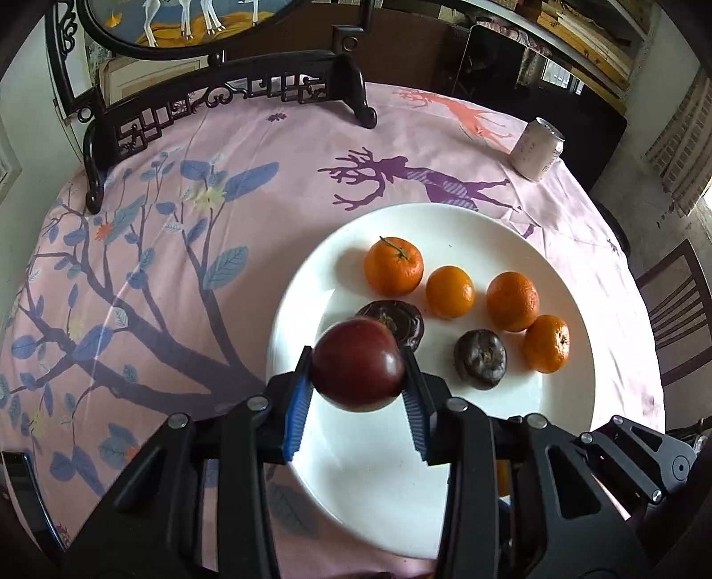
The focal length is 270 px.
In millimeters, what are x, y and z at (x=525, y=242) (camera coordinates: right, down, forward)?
(150, -35, 208)

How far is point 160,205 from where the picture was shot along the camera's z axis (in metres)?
0.211

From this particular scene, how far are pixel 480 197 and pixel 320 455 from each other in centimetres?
28.7

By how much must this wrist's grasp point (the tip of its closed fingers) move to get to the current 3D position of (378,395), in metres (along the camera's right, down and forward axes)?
(0.009, 0.008, -0.034)

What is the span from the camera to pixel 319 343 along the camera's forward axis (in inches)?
4.08

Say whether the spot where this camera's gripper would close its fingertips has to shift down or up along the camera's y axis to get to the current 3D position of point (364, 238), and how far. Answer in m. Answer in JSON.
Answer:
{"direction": "up", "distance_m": 0.066}

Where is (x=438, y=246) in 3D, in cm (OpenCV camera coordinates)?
(6.8, -3.0, 21.7)

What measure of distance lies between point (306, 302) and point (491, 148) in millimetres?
377

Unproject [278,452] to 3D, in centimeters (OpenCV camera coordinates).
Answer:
(-2.2, 4.7, 6.4)

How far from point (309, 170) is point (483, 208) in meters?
0.186

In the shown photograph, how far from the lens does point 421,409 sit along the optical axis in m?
0.080

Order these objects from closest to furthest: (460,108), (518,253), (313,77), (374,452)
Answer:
(374,452), (518,253), (313,77), (460,108)

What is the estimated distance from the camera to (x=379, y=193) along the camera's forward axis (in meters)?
0.248

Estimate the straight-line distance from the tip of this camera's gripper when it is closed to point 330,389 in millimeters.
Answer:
35

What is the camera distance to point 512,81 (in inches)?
60.17

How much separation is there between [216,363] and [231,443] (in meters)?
0.114

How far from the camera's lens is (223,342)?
16.4 centimetres

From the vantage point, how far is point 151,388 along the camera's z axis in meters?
0.139

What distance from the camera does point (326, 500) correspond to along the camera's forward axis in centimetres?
10.1

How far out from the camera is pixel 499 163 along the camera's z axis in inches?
12.97

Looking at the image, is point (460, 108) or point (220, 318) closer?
point (220, 318)

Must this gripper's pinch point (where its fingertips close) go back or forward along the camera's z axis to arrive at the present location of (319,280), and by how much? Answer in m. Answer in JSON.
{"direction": "forward", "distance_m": 0.039}

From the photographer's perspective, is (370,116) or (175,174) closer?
(175,174)

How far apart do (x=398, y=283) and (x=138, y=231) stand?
0.241 metres

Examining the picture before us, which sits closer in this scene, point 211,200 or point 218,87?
point 211,200

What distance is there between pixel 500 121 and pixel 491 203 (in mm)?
323

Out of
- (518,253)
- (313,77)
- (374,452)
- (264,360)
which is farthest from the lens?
(313,77)
